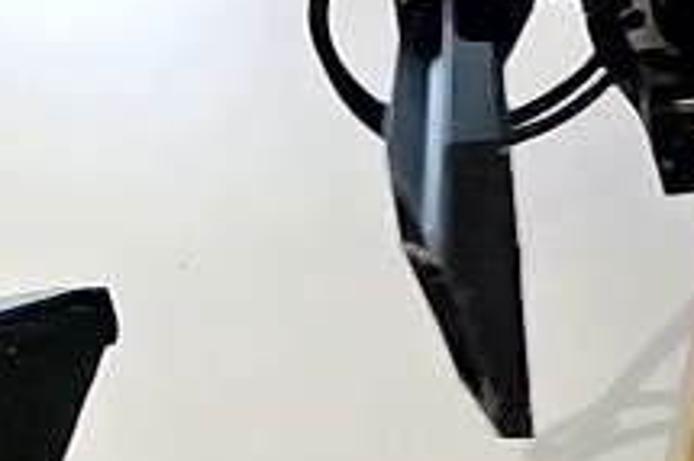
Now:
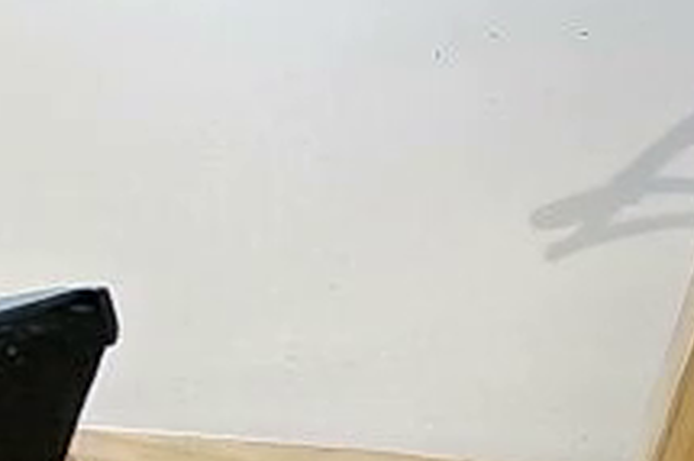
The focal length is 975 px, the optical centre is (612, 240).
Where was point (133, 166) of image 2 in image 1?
[190, 444]
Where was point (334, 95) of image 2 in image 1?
[344, 350]
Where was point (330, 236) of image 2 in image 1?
out of view
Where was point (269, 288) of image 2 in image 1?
out of view
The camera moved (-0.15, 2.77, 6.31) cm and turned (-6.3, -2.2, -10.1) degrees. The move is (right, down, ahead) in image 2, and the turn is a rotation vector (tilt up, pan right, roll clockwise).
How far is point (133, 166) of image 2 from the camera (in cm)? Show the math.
In image 1: (190, 444)
Lens distortion: small
Without the rotation = (190, 444) rotated by (6.3, 2.2, 10.1) degrees = (220, 261)
Disparity in y = 261 - 166 = 95 px
Pixels from centre = 261 - 240 = 21 px
Depth = (focal length * move down - pixels from centre * move ahead) / disparity = (975 * 2.77 - 21 * 6.31) / 95 = (2700.75 - 132.51) / 95 = 2568.24 / 95 = 27.0 cm
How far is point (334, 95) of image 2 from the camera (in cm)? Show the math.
In image 1: (344, 350)
Lens distortion: small
Without the rotation = (344, 350) rotated by (6.3, 2.2, 10.1) degrees = (379, 198)
Disparity in y = 198 - 95 = 103 px
Pixels from centre = 198 - 240 = -42 px
Depth = (focal length * move down - pixels from centre * move ahead) / disparity = (975 * 2.77 - (-42) * 6.31) / 103 = (2700.75 - (-265.02)) / 103 = 2965.77 / 103 = 28.8 cm
